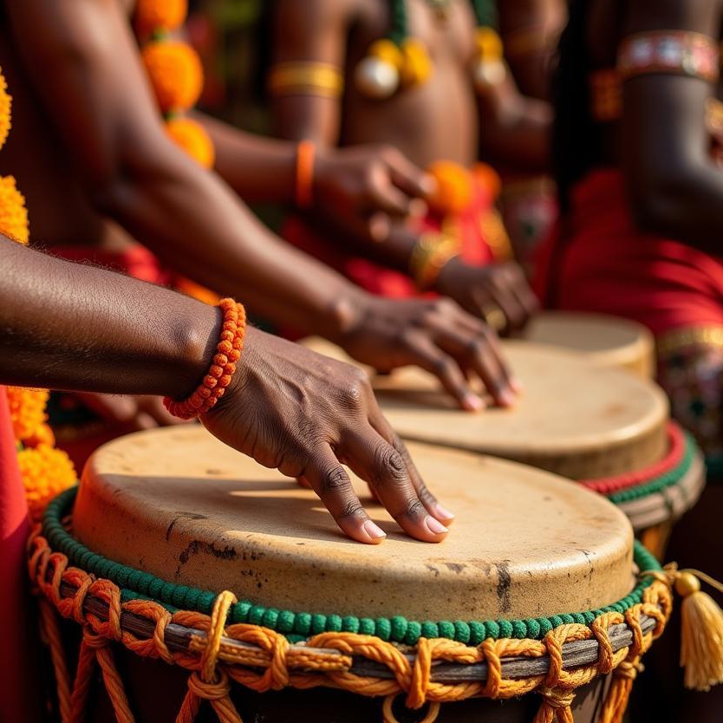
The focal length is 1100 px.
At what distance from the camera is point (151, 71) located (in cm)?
209

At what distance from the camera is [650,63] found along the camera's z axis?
7.65ft

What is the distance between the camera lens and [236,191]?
2.43 meters

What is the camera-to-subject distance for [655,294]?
8.16 ft

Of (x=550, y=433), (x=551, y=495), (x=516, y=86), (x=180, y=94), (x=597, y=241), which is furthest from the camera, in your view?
(x=516, y=86)

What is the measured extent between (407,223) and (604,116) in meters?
0.53

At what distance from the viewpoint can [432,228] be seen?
9.79 feet

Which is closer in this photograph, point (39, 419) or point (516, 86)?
point (39, 419)

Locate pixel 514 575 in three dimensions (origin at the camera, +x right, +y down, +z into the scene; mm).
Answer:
(150, 209, 1089)

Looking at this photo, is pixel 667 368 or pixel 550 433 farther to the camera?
pixel 667 368

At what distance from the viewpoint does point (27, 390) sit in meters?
1.39

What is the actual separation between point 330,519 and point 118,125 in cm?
82

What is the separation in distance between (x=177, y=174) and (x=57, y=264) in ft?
2.30

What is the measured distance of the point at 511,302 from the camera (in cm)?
226

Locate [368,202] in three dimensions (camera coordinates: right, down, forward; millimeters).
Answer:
(15, -333, 2310)

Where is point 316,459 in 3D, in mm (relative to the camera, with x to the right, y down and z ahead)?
(-47, 103, 1165)

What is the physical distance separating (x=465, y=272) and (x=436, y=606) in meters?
1.34

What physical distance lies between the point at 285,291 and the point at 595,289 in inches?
44.5

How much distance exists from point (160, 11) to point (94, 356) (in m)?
1.21

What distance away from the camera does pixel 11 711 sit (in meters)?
1.27

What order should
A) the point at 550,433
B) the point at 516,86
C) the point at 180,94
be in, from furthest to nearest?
the point at 516,86
the point at 180,94
the point at 550,433

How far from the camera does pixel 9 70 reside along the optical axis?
1.69 m

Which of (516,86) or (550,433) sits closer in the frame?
(550,433)
